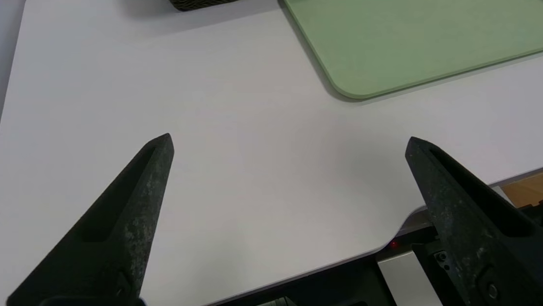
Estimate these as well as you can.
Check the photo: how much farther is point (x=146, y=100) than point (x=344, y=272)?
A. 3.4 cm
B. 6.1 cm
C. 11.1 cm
C
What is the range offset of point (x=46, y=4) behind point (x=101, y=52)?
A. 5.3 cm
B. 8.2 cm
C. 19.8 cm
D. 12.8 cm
B
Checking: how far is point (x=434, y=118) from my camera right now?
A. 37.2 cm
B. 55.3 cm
A
